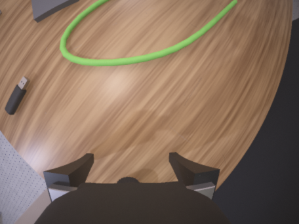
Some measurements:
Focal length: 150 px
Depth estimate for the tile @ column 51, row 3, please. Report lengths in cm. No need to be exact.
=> I'd say 10 cm.
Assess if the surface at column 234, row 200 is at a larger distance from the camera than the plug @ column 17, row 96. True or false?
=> true
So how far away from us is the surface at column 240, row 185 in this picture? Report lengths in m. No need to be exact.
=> Maybe 0.31 m.
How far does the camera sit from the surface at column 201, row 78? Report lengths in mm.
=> The depth is 140 mm.
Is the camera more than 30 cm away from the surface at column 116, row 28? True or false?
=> false
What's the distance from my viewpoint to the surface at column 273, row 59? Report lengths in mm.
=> 157 mm, roughly.
